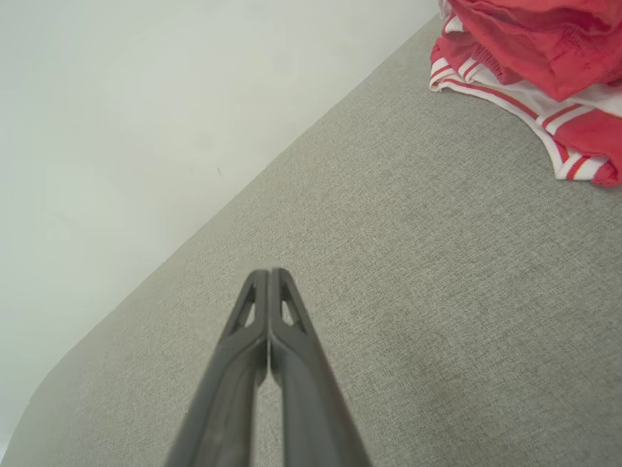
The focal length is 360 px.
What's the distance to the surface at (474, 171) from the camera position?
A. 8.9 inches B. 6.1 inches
A.
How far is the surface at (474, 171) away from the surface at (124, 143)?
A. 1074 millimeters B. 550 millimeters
B.
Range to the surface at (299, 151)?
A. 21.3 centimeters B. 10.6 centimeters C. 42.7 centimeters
C.
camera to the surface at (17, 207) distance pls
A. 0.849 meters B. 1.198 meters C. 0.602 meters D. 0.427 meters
C.
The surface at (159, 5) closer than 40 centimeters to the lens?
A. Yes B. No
B.
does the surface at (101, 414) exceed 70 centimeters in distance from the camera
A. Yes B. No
B.
